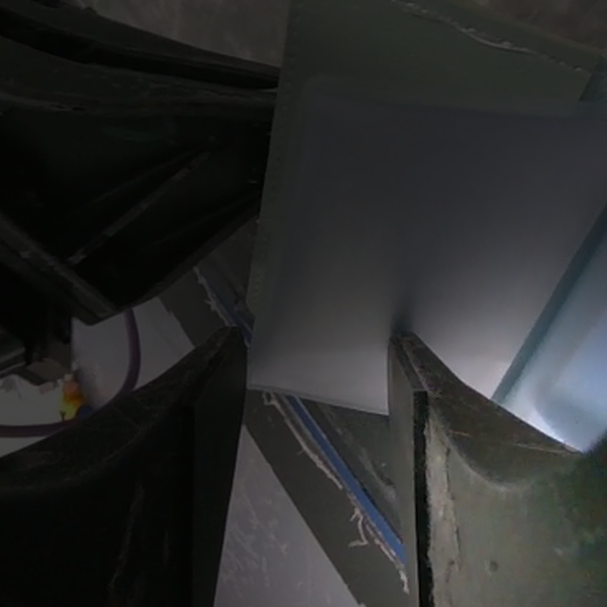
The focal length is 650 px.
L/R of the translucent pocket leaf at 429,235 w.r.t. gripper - Right.
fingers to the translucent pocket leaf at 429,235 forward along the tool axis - 0.8 cm.
